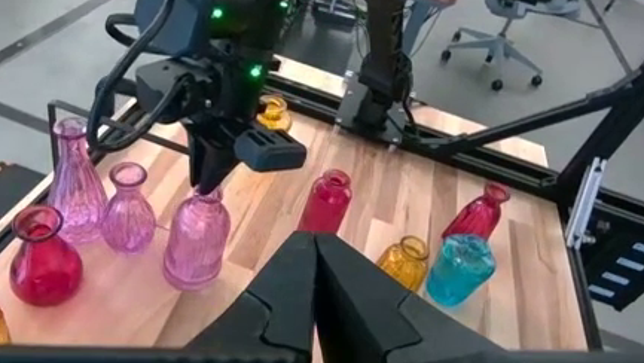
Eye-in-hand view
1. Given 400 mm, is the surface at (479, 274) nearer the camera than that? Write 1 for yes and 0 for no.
0
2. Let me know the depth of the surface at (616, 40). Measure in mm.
4425 mm.
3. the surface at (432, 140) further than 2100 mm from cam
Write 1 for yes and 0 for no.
0
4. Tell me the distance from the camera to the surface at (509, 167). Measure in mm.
933 mm.
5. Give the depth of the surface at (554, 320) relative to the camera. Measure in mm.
699 mm.
